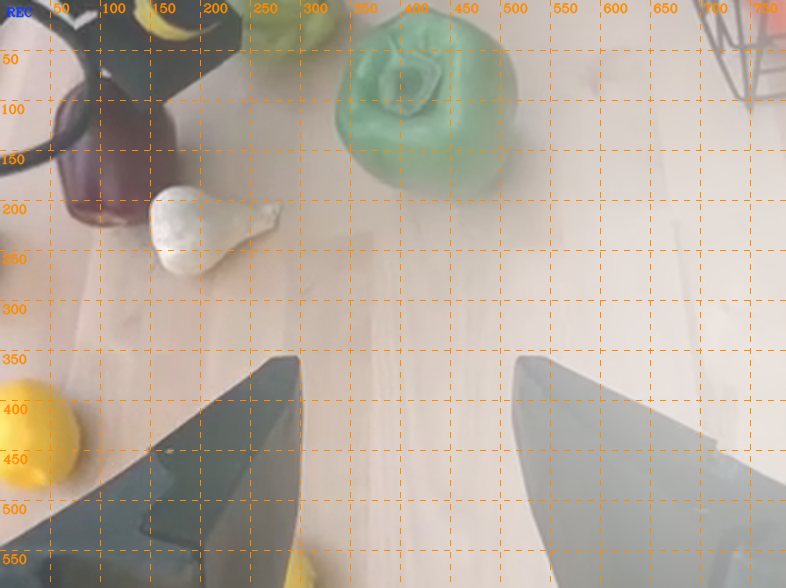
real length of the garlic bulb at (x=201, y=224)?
6.3 centimetres
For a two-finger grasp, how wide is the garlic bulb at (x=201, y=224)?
3.7 centimetres
